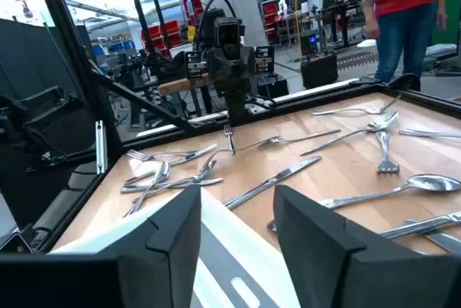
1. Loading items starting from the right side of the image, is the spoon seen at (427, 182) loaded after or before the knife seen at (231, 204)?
Before.
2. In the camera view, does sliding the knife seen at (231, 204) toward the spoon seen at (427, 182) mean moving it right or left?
Right.
